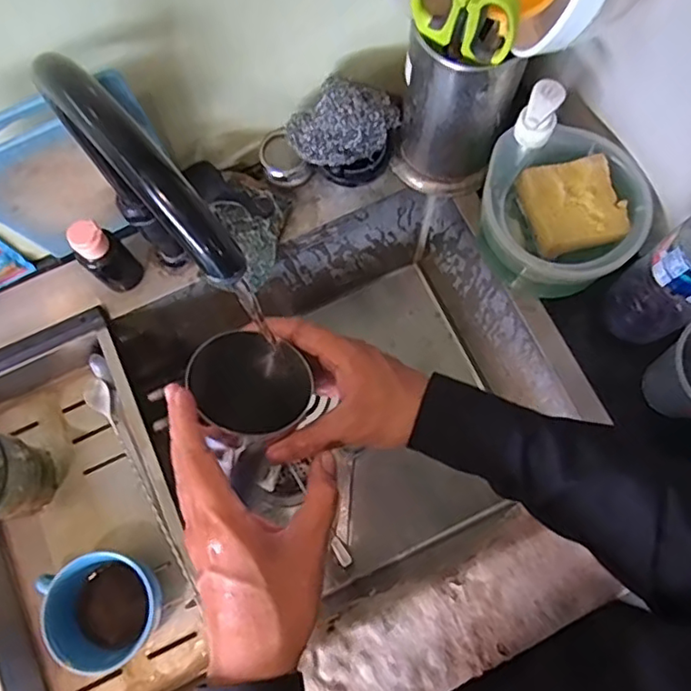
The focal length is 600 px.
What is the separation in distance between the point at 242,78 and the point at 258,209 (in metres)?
0.108

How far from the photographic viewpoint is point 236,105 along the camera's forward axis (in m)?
0.523

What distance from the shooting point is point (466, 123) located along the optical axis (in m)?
0.521

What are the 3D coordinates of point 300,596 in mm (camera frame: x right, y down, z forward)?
(-25, 141, 334)

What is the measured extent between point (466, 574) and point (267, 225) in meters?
0.365

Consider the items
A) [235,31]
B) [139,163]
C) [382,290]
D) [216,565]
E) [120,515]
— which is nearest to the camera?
[139,163]

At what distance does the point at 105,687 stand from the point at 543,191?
597mm

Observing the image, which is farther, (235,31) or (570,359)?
(570,359)

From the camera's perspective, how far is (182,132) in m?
0.526

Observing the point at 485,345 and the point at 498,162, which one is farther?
the point at 485,345

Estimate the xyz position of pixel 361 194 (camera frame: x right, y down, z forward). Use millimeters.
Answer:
(16, -152, 597)

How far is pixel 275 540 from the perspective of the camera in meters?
0.343

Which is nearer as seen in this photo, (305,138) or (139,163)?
(139,163)

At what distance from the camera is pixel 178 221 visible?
0.271 m

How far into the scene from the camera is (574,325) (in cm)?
56.7

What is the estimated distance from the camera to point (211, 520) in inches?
13.22

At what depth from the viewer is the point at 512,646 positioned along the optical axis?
0.504 metres

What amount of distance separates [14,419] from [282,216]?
0.340 meters

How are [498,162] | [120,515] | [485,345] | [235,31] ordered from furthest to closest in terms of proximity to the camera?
[485,345]
[120,515]
[498,162]
[235,31]

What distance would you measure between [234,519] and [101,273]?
12.17 inches

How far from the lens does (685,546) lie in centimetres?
36.5

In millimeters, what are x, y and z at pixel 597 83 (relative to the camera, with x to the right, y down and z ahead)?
(222, -231, 525)

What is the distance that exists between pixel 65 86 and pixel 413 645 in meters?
0.475
